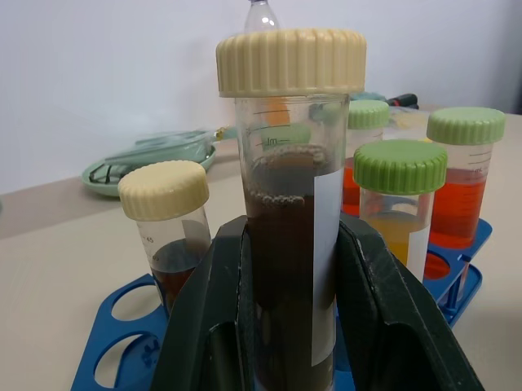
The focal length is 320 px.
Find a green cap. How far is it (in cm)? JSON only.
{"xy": [401, 167], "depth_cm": 11.7}
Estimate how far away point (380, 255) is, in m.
0.07
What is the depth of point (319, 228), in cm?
7.4
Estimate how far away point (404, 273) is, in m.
0.07
